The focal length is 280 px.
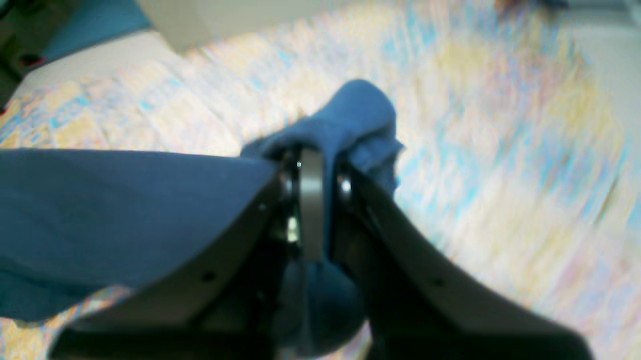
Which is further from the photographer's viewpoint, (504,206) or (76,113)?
(76,113)

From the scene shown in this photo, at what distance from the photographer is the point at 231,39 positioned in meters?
0.63

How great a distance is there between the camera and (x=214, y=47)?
0.62 m

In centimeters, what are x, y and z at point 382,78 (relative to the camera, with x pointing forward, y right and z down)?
(45.4, 10.4, -17.0)

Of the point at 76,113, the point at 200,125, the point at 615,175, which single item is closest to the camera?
the point at 615,175

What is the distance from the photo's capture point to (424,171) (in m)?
0.35

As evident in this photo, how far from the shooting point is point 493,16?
18.30 inches

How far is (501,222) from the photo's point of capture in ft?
0.98

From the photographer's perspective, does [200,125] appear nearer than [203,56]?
Yes

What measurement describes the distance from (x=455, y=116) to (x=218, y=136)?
14.61 inches

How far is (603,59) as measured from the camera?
37.3 centimetres

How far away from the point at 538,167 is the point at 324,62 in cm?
37.3

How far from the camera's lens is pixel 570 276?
259 millimetres

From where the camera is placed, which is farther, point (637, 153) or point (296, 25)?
point (296, 25)

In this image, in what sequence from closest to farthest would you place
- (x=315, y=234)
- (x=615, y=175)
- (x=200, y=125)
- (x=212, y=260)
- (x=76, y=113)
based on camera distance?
(x=212, y=260), (x=315, y=234), (x=615, y=175), (x=200, y=125), (x=76, y=113)

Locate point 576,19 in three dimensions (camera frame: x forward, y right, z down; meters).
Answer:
(0.422, 0.403, -0.253)

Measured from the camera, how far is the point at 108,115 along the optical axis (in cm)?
56.8

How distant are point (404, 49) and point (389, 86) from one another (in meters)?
0.10

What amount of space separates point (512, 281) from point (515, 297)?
1.5 centimetres

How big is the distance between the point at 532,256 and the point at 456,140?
0.522ft

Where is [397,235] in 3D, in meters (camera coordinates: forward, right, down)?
(0.072, 0.020, 0.014)

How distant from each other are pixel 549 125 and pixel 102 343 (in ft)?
1.47

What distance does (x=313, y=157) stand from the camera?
0.347 feet
